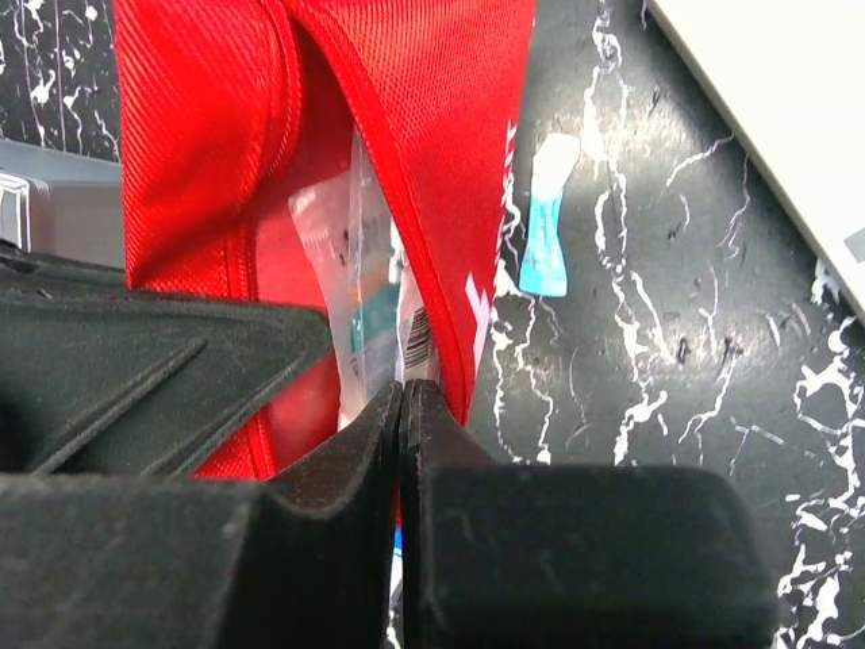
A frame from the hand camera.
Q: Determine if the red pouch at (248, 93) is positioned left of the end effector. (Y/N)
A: Y
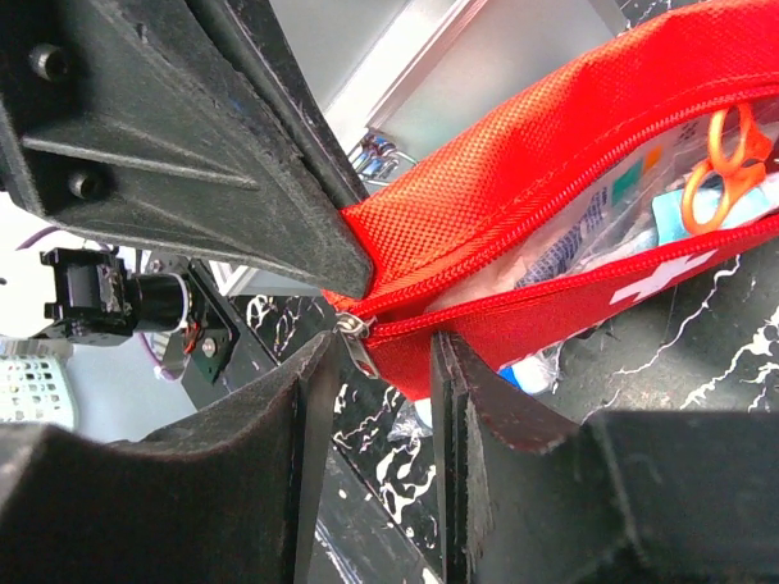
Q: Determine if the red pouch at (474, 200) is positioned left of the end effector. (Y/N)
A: N
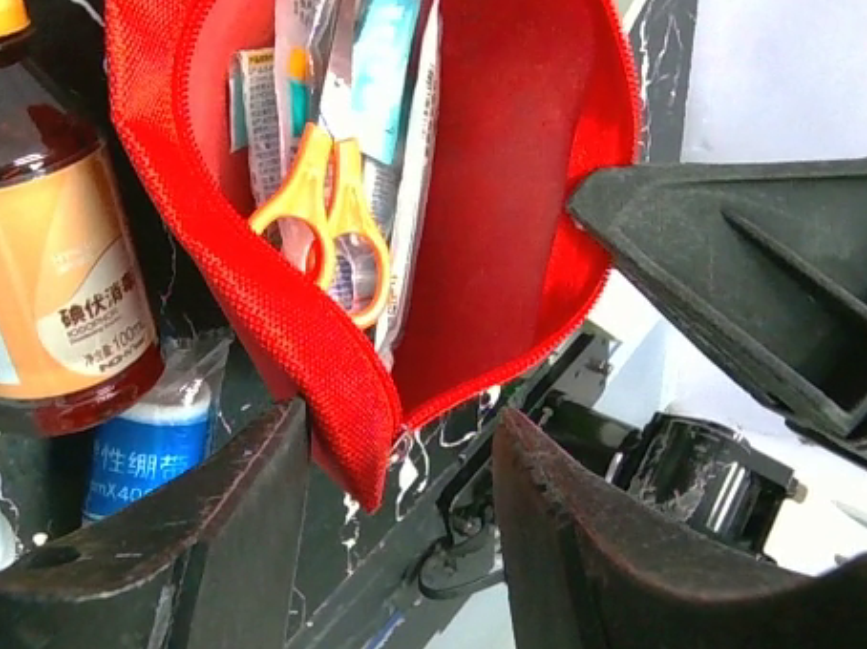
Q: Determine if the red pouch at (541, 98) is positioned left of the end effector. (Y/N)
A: N
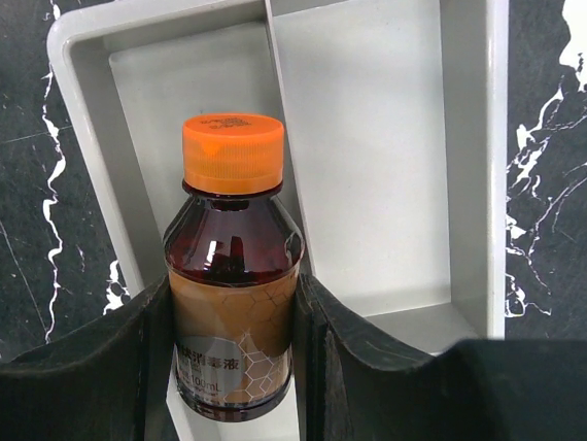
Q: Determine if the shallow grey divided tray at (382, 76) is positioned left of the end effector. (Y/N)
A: N
